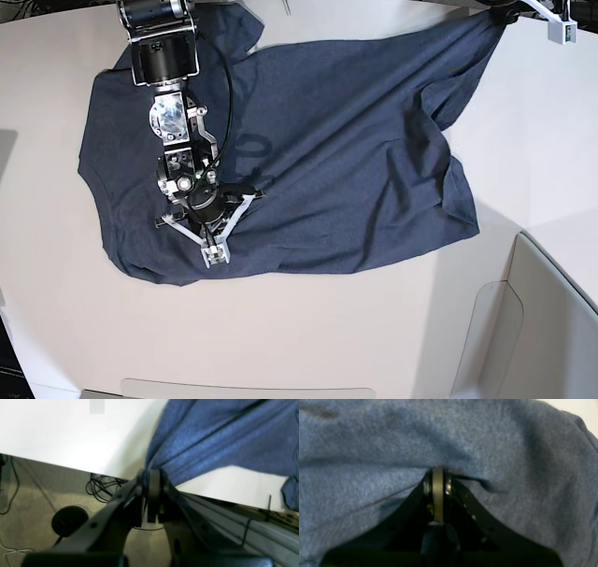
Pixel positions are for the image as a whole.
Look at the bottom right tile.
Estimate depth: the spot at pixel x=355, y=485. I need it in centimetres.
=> 9.9 cm.
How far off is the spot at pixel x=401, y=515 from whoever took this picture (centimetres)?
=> 6.6 cm.
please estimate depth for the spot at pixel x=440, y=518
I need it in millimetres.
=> 97 mm.
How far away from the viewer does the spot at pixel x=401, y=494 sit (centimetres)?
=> 10.4 cm.
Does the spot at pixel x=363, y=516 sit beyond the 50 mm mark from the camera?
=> Yes.
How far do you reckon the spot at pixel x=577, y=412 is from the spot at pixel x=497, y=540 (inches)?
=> 6.8 in.
